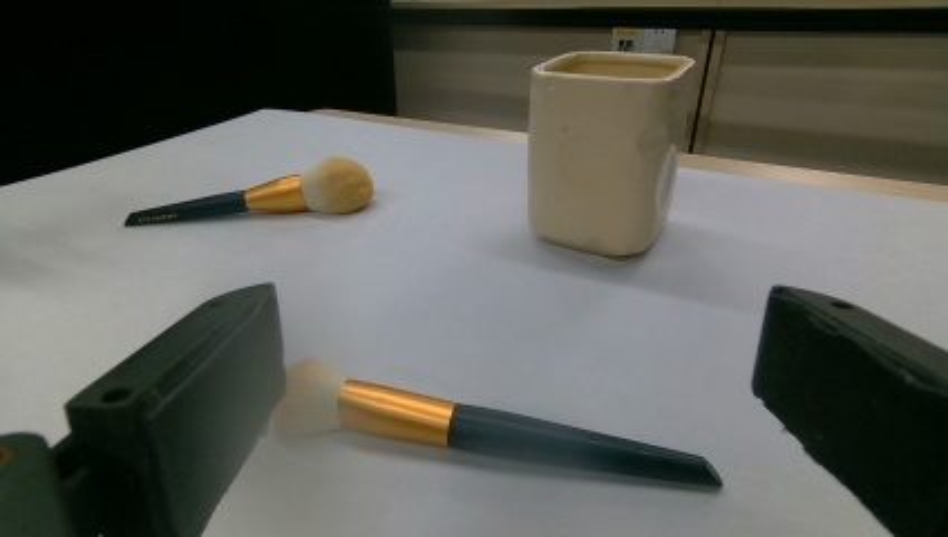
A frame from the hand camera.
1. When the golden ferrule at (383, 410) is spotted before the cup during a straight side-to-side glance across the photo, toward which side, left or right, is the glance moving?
right
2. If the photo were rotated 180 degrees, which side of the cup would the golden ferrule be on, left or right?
right
